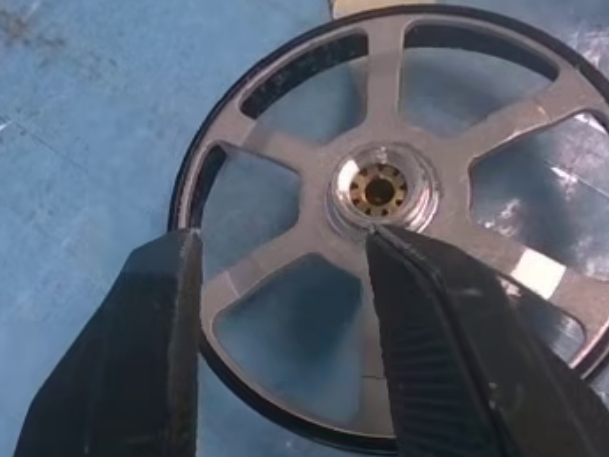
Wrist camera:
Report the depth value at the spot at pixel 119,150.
6.4 inches
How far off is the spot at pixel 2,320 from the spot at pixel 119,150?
1.9 inches
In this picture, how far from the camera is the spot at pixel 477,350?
2.7 inches
